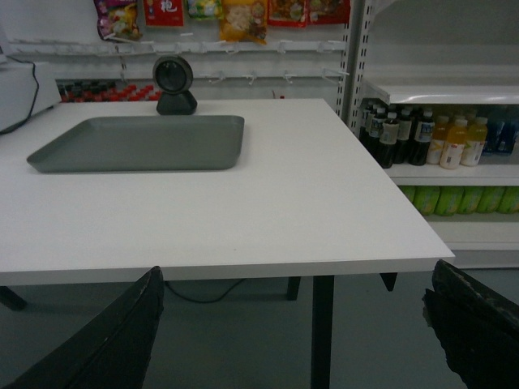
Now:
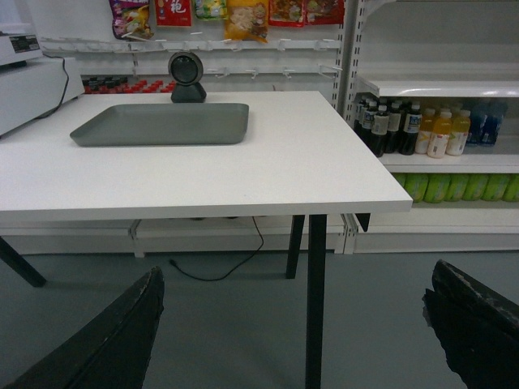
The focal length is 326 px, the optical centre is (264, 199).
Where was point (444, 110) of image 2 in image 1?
[459, 117]
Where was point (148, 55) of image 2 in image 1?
[137, 58]
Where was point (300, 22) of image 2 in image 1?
[302, 21]
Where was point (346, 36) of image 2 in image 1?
[352, 37]
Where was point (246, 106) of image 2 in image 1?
[242, 119]
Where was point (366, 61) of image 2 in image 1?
[373, 64]
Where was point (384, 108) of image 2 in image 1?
[394, 115]
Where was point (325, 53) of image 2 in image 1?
[329, 56]
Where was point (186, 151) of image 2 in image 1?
[168, 180]
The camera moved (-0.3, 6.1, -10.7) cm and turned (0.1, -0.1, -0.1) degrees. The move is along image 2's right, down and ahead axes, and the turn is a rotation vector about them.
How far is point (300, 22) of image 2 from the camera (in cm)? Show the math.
In image 1: (302, 21)
Lens distortion: small
Without the rotation = (302, 21) rotated by (-0.1, 0.1, 0.1) degrees = (303, 22)
Parallax in x = 303 − 300 = 3 px, too small to triangulate
Depth by eye ≈ 132.7 cm
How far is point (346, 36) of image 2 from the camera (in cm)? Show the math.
In image 1: (352, 37)
Lens distortion: small
Without the rotation = (352, 37) rotated by (-0.1, 0.1, 0.1) degrees = (353, 38)
Parallax in x = 353 − 346 = 7 px, too small to triangulate
Depth by eye ≈ 139.8 cm
